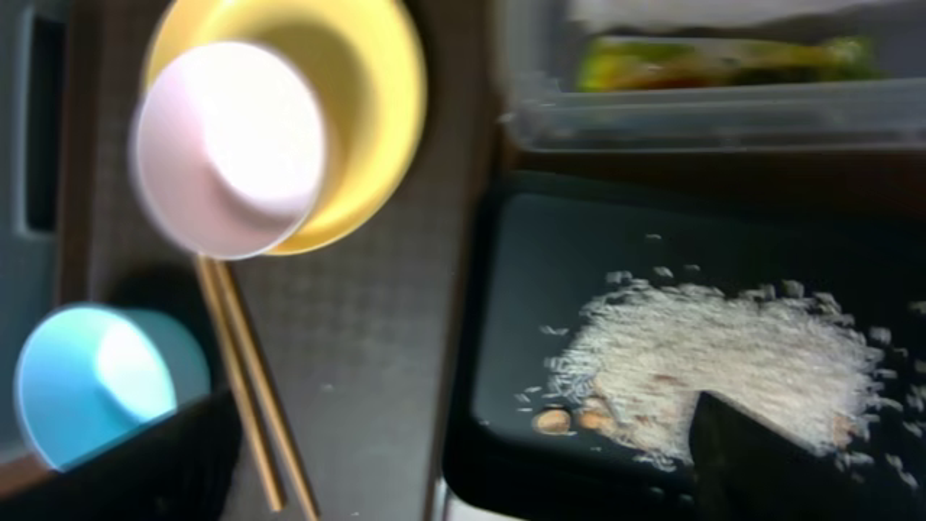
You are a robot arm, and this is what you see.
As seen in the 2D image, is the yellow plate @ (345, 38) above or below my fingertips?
above
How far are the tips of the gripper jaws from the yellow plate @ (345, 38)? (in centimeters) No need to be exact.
27 centimetres
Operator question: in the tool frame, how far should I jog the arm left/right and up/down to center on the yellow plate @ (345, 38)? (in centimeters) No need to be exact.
left by 7 centimetres, then up by 7 centimetres
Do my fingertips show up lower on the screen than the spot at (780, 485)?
no
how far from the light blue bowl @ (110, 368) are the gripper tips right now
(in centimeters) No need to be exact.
35 centimetres
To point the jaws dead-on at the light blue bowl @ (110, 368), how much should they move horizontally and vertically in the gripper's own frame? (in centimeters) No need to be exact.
left by 25 centimetres, then down by 14 centimetres
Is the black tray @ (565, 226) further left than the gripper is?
no
